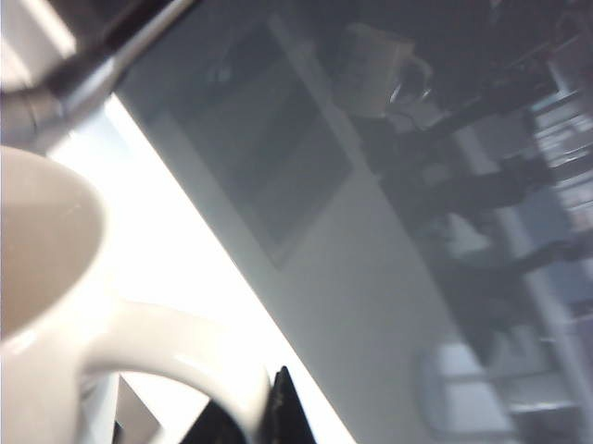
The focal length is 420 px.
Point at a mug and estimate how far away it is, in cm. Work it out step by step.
Location: (382, 78)
Edges: (337, 64), (428, 86)
Apparent size = √((428 − 337)² + (86 − 64)²) = 94 px
Actual size ≈ 6.1 cm
Depth = focal length × actual size ÷ apparent size = 420 × 6.1 ÷ 94 = 27.3 cm
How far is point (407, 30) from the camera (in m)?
0.26
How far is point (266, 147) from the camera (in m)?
0.33
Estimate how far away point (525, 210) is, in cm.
29.3
